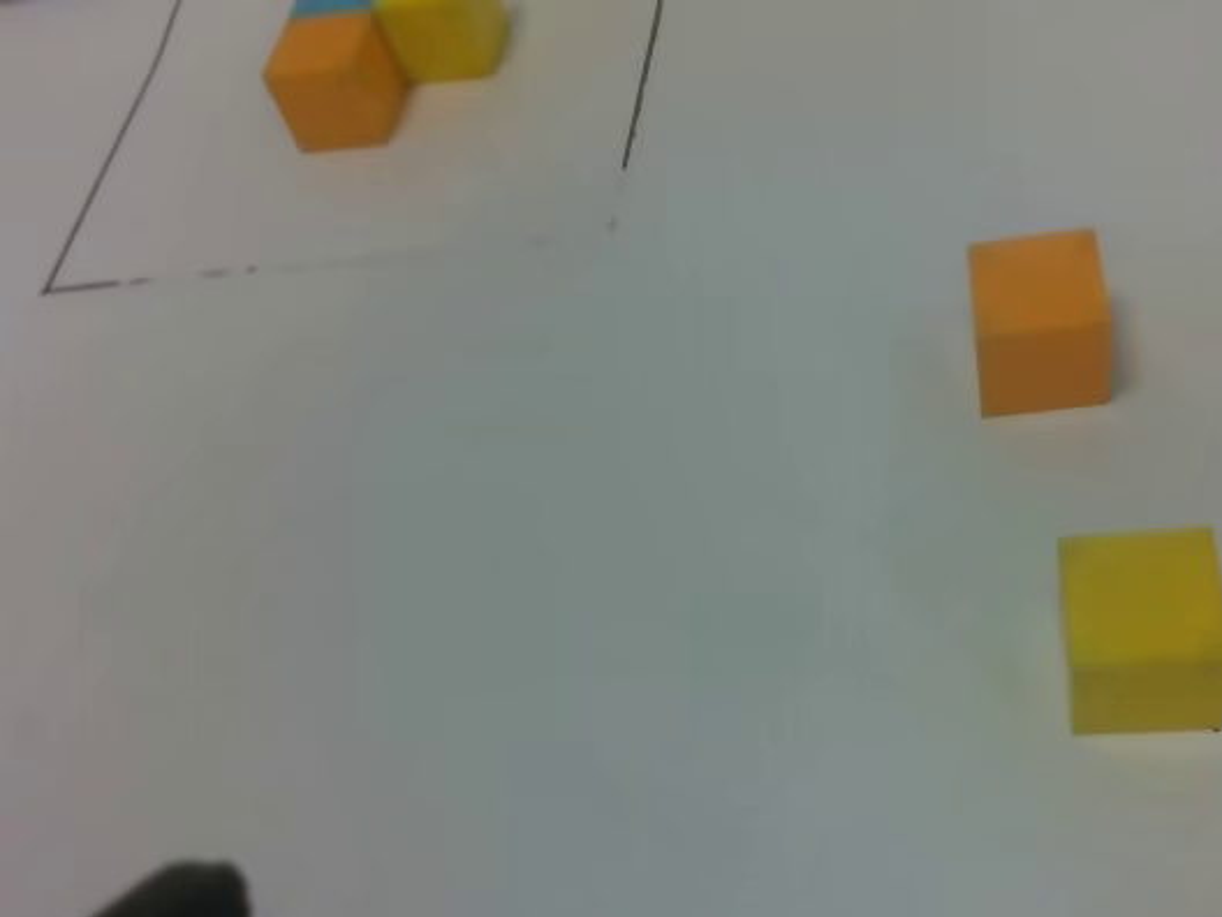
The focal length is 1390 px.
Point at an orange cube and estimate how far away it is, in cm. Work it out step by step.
Location: (1038, 318)
Edges: (1033, 233), (1050, 411)
Size in pixels = sqrt((1050 - 1033)^2 + (411 - 233)^2) = 179 px
Actual size: about 5.7 cm
Depth = focal length * actual size / size in pixels = 1390 * 5.7 / 179 = 44.3 cm
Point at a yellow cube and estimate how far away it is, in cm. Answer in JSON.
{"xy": [1144, 628], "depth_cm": 35.8}
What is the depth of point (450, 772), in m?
0.417
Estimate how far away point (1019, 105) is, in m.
0.551
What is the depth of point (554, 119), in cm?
60.6
